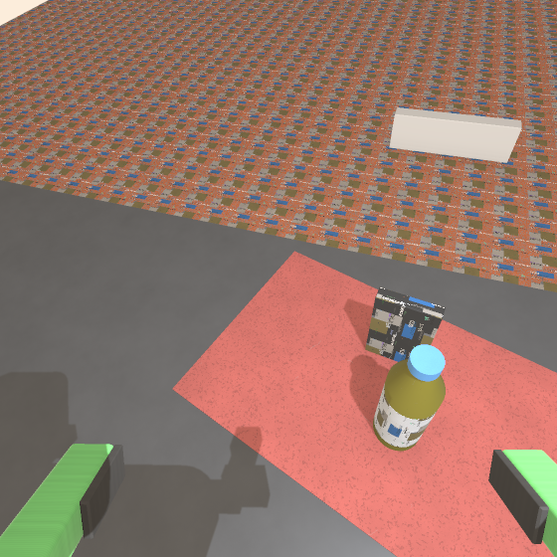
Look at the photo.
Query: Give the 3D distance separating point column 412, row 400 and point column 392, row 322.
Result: 127 mm
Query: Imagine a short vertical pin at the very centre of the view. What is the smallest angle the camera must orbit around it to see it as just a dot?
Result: 39°
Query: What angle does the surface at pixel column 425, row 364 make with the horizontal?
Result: 0°
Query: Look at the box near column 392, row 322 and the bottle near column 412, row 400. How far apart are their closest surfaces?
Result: 58 mm
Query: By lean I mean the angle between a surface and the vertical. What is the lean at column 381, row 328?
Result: 0°
